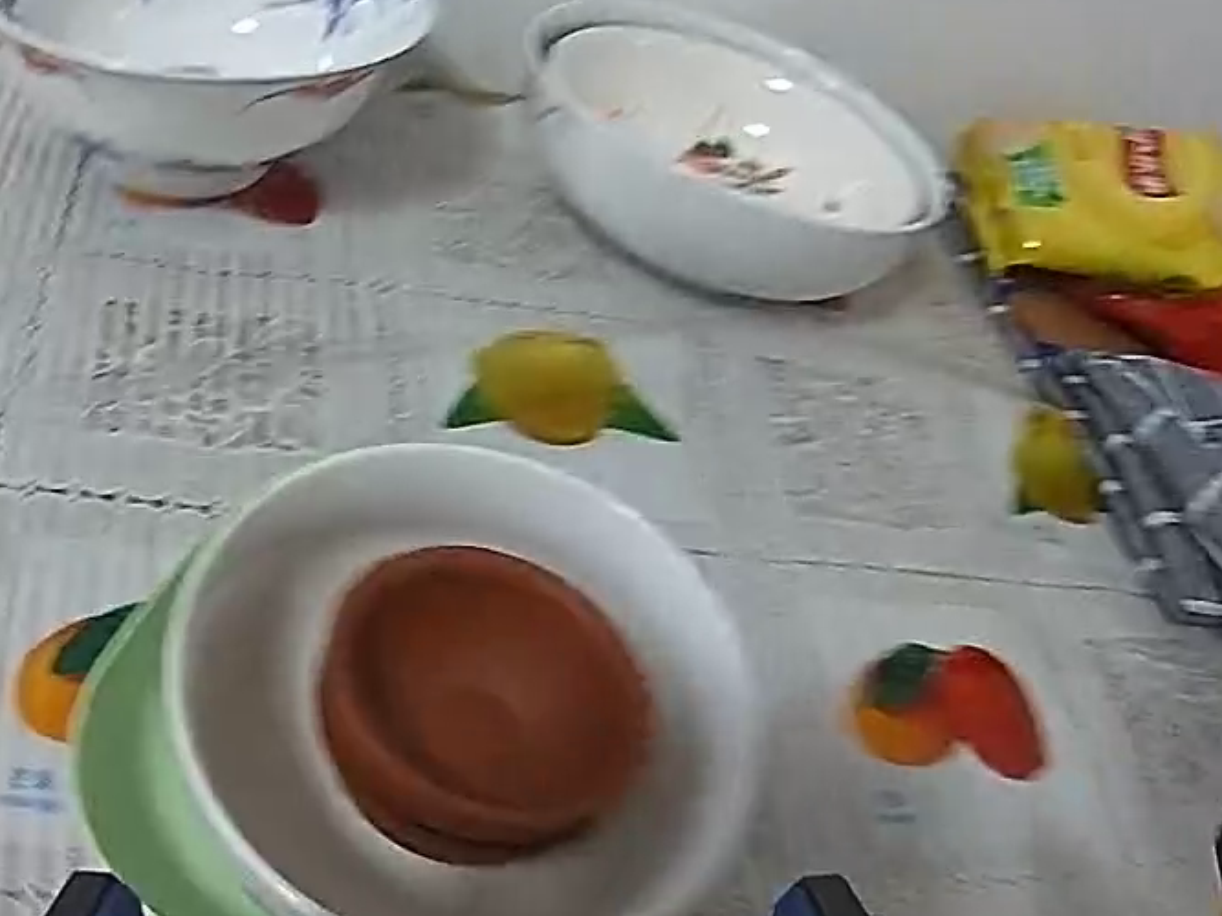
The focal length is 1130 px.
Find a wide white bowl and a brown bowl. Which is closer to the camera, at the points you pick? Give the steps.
Wide white bowl: pixel (733, 154), depth ≈ 51.9 cm
Brown bowl: pixel (486, 706), depth ≈ 24.8 cm
Compare the depths: 24.8 < 51.9
Closer to the camera: brown bowl
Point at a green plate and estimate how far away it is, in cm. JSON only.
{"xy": [129, 775], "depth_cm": 23.4}
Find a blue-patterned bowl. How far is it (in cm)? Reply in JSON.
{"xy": [204, 35], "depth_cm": 45.1}
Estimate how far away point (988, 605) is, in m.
0.387
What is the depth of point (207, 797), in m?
0.197
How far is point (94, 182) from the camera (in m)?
0.413
